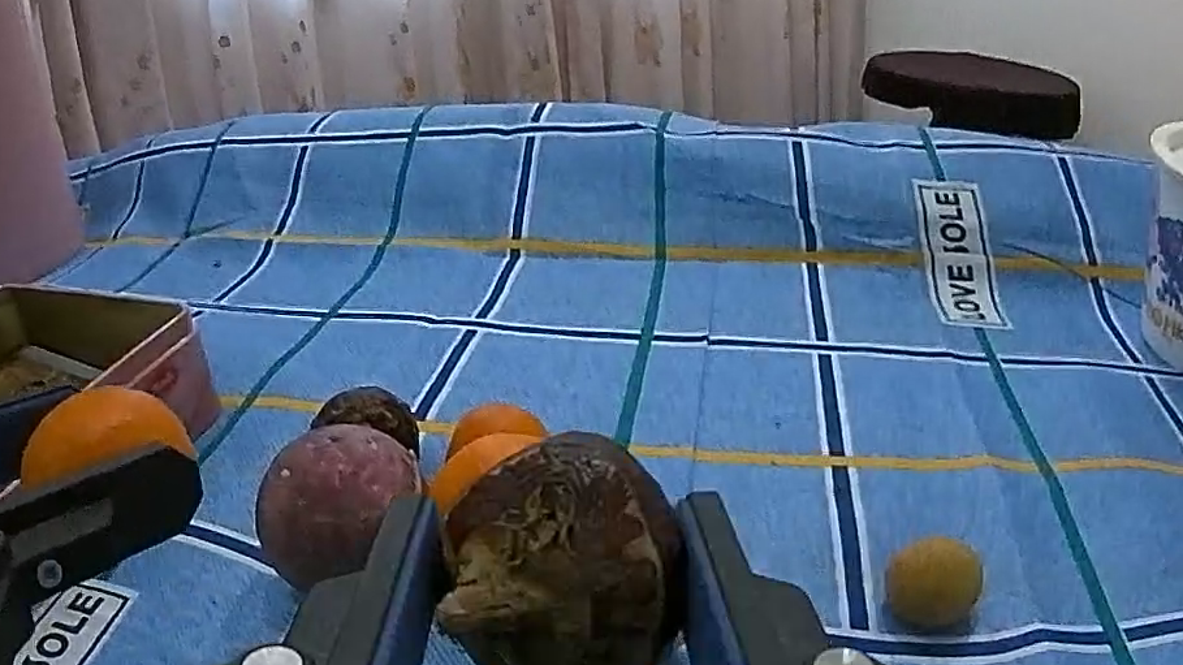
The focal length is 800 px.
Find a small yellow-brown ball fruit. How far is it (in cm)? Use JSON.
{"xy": [933, 578], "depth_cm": 18.5}
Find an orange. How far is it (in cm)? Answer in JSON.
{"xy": [95, 424], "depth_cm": 13.7}
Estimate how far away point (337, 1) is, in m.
1.262
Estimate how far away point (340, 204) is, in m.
0.473
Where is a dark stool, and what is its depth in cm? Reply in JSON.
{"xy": [992, 95], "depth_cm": 168.9}
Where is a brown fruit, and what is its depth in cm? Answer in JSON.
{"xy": [565, 553], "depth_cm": 10.0}
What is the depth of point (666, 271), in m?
0.393
